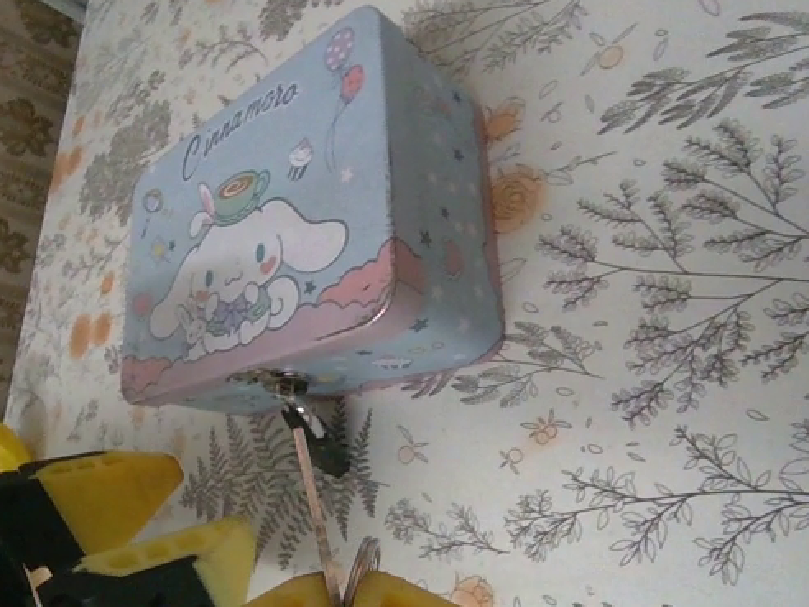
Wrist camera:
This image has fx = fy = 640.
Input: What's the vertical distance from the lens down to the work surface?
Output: approximately 0.225 m
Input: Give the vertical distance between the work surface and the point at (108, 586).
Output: approximately 0.124 m
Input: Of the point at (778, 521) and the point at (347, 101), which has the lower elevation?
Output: the point at (778, 521)
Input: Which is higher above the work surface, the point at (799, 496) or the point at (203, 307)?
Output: the point at (203, 307)
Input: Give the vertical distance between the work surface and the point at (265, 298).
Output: approximately 0.074 m
